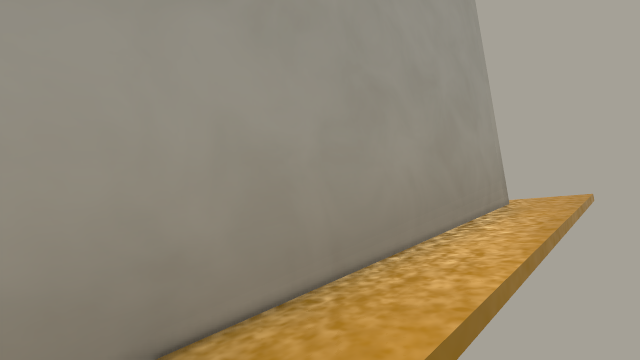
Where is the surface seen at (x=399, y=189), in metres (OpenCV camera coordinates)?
(0.337, 0.040, 1.340)

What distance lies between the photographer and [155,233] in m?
0.668

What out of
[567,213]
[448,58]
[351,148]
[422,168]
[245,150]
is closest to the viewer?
[245,150]

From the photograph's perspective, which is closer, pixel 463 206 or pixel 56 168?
pixel 56 168

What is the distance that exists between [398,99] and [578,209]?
3.934 ft

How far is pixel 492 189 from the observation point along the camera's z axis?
2.129 meters

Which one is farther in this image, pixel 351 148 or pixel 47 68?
pixel 351 148

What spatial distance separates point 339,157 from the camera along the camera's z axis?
1102 millimetres

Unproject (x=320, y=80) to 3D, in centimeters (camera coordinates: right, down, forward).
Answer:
(0.2, -34.2, 108.5)

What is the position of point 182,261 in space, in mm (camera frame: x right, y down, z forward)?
(-304, 180, 698)

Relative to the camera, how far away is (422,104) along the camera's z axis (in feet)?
5.199

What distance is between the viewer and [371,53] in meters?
1.325

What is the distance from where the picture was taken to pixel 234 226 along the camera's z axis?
2.608ft

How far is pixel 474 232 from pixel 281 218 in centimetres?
100.7

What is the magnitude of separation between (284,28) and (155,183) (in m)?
0.631

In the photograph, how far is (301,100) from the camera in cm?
101.1

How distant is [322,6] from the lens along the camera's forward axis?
114.4 centimetres

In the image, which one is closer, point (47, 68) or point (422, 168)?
point (47, 68)

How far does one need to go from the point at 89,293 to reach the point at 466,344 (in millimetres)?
713

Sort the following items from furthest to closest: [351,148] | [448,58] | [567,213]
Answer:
1. [448,58]
2. [567,213]
3. [351,148]

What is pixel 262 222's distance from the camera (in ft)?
2.799

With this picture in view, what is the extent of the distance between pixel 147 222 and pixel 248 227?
240 mm

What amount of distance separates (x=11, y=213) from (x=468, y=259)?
1.136 meters
